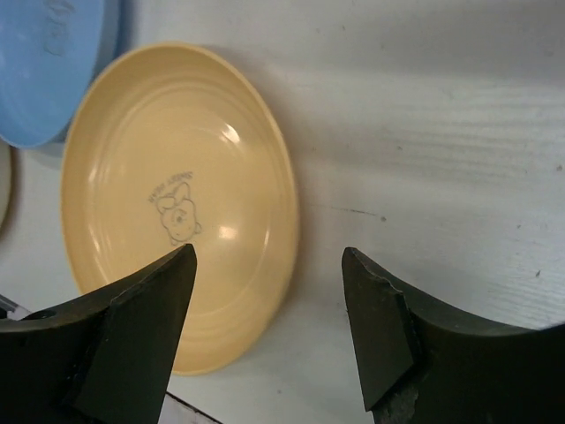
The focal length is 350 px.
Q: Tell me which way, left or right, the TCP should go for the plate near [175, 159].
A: Left, judging by the image.
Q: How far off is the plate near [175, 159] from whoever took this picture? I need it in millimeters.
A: That's 225 mm.
